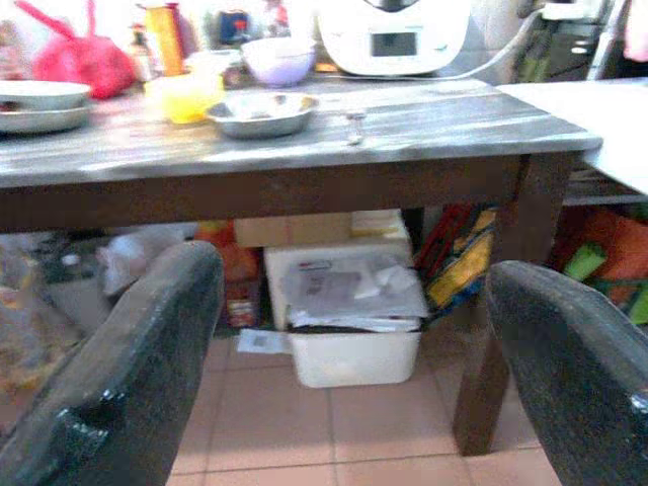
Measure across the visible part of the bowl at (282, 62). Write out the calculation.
Actual size ≈ 13.0 cm
Edges: (246, 62), (313, 62)
Size in the image = 313 − 246 = 67 px
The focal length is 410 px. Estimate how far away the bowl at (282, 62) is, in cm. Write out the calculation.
Distance from the camera = focal length × actual size / size in the image = 410 × 13.0 / 67 = 79.6 cm
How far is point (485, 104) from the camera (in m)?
0.63
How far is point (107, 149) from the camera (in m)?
0.52
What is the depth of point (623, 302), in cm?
98.5
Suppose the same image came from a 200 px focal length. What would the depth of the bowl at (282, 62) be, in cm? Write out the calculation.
Distance from the camera = focal length × actual size / size in the image = 200 × 13.0 / 67 = 38.8 cm
